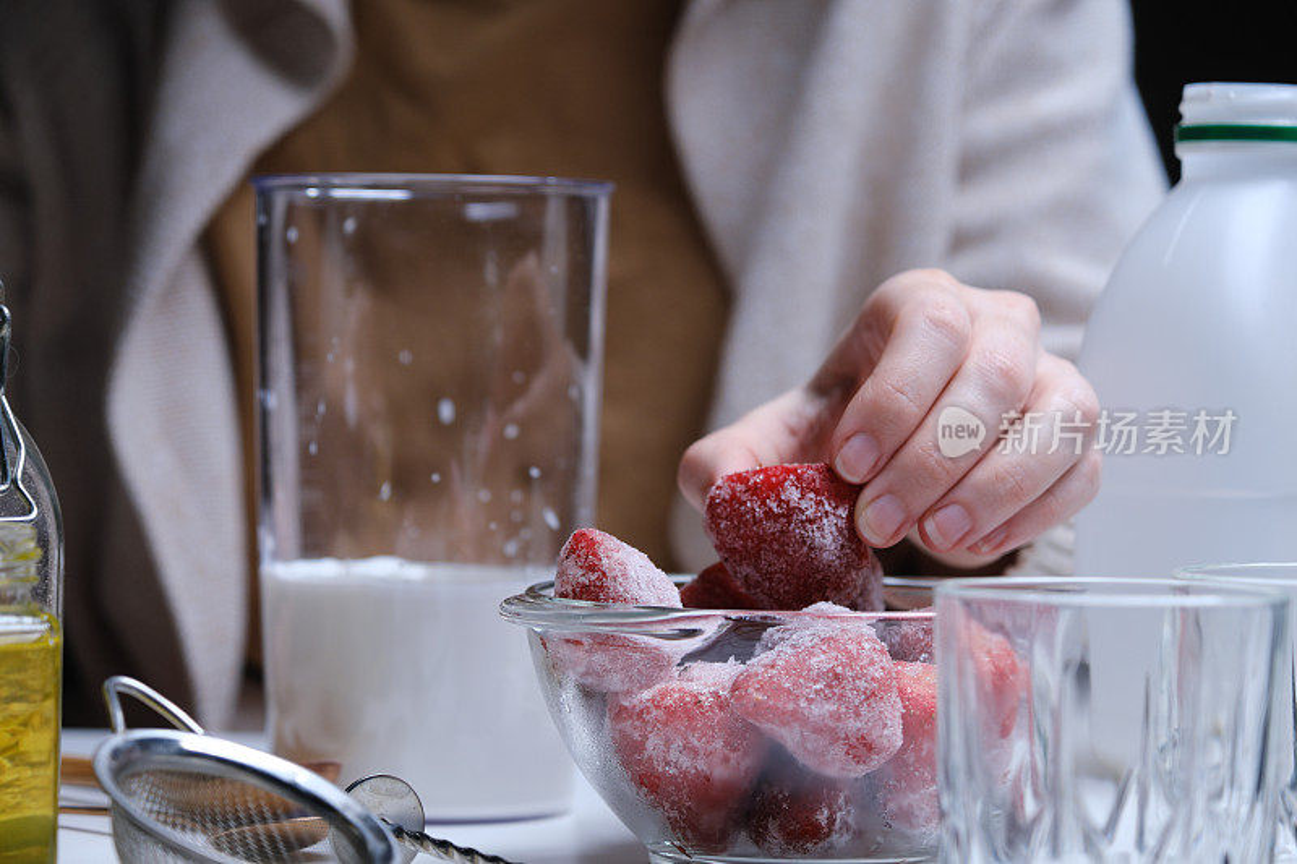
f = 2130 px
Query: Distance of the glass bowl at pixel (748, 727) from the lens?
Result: 45.3 centimeters
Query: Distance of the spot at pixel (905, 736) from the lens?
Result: 45.4 centimeters
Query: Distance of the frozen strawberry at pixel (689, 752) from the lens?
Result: 45.7 centimeters
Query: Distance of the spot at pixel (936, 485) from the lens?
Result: 52.8 centimeters
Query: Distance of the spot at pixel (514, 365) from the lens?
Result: 61.5 centimeters
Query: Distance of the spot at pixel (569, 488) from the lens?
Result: 62.5 centimeters
